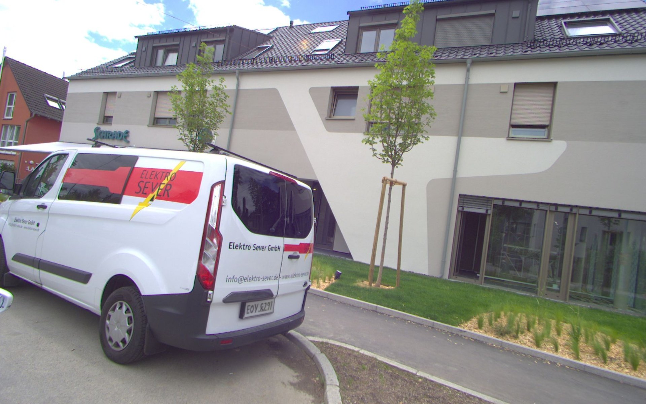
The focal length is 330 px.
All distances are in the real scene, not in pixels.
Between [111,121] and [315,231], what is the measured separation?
18.0 meters

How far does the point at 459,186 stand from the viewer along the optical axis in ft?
35.1

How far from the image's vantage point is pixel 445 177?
10877mm

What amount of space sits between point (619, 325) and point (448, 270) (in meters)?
4.75

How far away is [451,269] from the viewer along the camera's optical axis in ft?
35.1

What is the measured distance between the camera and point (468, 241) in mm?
15319

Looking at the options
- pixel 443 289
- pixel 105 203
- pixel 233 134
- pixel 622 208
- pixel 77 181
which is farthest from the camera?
pixel 233 134

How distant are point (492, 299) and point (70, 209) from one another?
25.1 ft

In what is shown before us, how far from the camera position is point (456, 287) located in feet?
28.1

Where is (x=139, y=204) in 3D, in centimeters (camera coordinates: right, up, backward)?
(-175, 6, -313)

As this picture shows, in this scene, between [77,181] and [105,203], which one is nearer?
[105,203]

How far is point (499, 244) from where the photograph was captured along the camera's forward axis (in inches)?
406

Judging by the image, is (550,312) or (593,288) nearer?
(550,312)

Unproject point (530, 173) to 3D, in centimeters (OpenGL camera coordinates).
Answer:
(618, 109, -996)

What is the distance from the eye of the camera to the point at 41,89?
2762cm

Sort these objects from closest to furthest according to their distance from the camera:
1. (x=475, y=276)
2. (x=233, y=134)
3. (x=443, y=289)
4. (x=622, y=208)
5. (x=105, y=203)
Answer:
(x=105, y=203) < (x=443, y=289) < (x=622, y=208) < (x=475, y=276) < (x=233, y=134)

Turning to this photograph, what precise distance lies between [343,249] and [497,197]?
6477 millimetres

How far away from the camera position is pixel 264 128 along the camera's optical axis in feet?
45.3

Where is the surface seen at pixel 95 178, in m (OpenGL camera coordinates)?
(-2.46, 0.34, -3.55)

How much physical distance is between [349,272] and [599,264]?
11.2 metres

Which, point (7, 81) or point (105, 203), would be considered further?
point (7, 81)

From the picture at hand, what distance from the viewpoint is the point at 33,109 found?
25107mm

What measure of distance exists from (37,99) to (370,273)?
1232 inches
